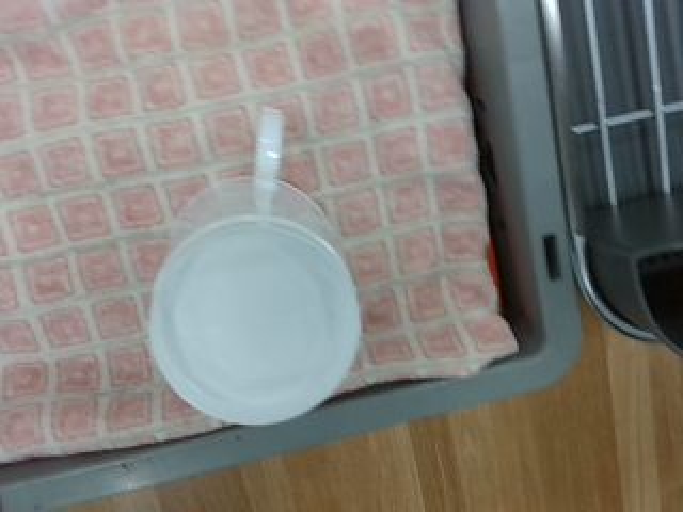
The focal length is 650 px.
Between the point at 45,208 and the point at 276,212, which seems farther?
the point at 45,208

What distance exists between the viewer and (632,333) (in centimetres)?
28.1

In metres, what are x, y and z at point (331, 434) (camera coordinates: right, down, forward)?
(-0.009, 0.076, 0.277)

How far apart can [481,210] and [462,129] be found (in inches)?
1.40

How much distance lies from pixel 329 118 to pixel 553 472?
299 millimetres

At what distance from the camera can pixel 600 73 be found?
34.0 centimetres

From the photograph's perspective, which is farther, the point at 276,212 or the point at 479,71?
the point at 479,71

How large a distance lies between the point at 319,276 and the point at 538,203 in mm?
107

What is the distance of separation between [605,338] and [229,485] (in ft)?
0.84

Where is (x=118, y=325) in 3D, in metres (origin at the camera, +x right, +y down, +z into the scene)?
(-0.100, 0.030, 0.281)

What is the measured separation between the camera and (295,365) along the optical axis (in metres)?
0.21

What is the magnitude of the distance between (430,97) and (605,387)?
25.7 centimetres

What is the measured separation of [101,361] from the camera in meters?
0.28

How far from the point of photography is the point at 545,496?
441mm

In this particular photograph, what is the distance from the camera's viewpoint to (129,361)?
0.932 ft

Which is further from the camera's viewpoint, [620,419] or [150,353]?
[620,419]

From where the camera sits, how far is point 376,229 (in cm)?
28.4

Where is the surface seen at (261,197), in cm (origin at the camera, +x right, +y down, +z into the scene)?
(-3.2, -2.0, 22.8)

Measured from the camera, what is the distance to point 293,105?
0.878 ft

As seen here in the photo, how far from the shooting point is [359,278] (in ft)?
0.94

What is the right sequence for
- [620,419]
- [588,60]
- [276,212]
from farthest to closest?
[620,419]
[588,60]
[276,212]

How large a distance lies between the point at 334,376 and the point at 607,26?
24.2 cm

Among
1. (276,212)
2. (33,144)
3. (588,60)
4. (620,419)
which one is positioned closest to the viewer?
(276,212)
